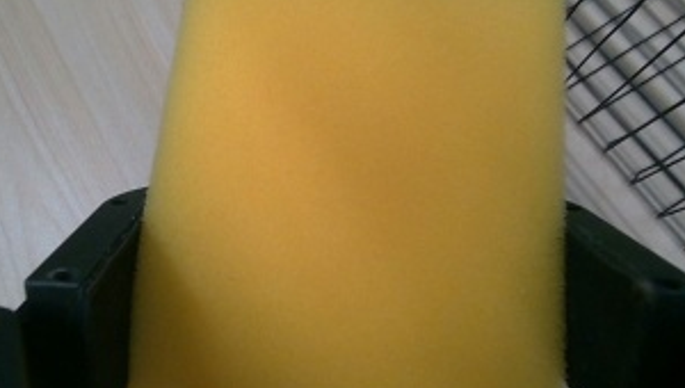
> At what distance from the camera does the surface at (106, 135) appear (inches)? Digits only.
7.2
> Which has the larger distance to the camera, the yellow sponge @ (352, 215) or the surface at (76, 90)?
surface at (76, 90)
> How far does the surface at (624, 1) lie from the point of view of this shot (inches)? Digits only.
7.9
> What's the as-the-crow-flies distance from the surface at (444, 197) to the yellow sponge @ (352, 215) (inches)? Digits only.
0.6
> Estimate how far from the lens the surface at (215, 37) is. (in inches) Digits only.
3.3
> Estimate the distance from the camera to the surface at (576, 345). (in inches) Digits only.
3.2
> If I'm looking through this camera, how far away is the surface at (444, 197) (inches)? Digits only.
3.2
